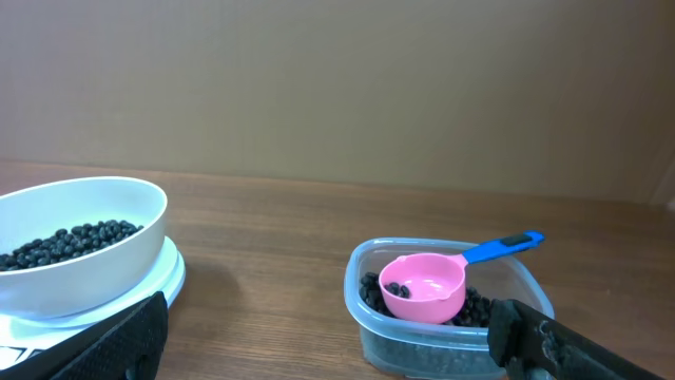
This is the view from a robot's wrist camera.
1. Robot, is the bowl near (x=53, y=290) under 410mm from your finger tips? Answer yes or no.
Yes.
2. How much left-right adjustment before the fingers are lined up with the scoop? Reply in plain English.
About 89mm to the right.
3. How far ahead along the tool axis is the white scale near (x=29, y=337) from the TCP? Reply in plain English.
Looks like 126mm.
4. the move, not forward, that aims the claw at the white scale? Reply in plain English.
Translate 247mm to the left and 152mm down.
5. How far does the arm still need to advance before the fingertips are even with the scoop? Reply in plain English.
189mm ahead.
